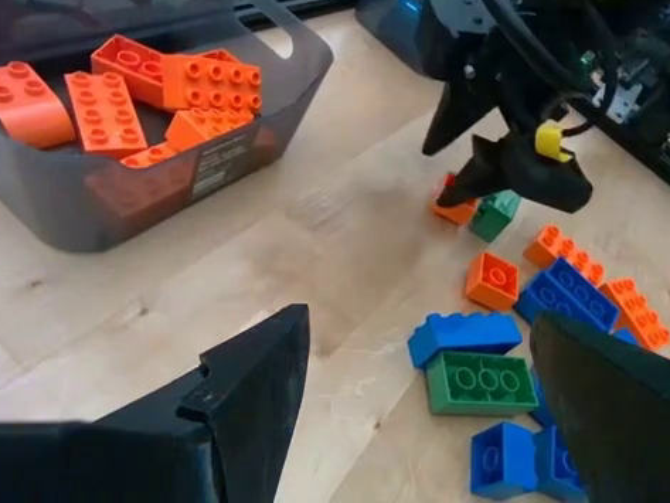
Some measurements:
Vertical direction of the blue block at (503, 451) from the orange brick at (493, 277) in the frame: down
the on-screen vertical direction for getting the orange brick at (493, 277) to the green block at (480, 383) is down
